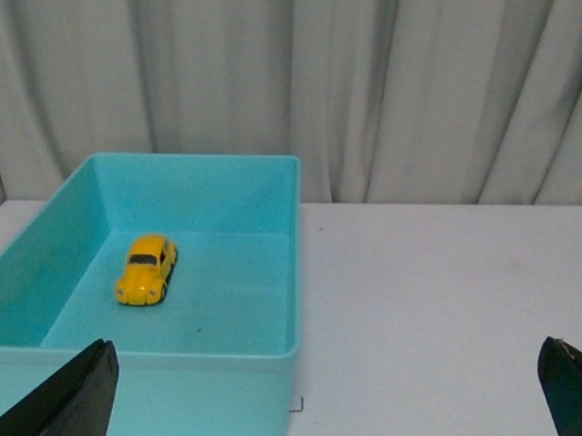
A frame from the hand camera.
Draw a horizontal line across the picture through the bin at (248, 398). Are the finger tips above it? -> Yes.
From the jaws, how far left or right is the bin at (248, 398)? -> About 0.9 inches to the left.
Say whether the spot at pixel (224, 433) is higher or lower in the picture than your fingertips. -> The spot at pixel (224, 433) is lower in the picture.
